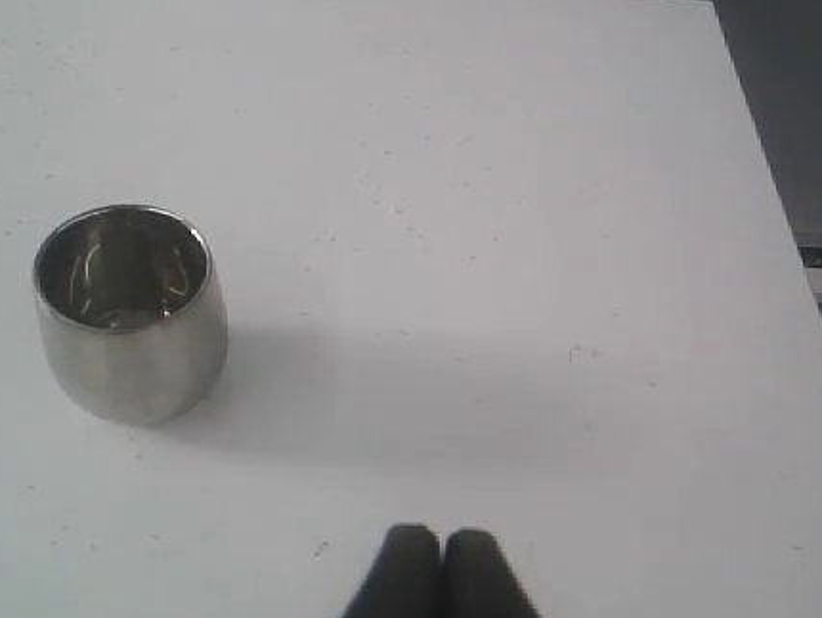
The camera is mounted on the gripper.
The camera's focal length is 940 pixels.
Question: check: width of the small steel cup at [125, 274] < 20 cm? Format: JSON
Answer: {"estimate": true}

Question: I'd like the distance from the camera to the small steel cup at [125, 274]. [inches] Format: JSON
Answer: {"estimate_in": 16.1}

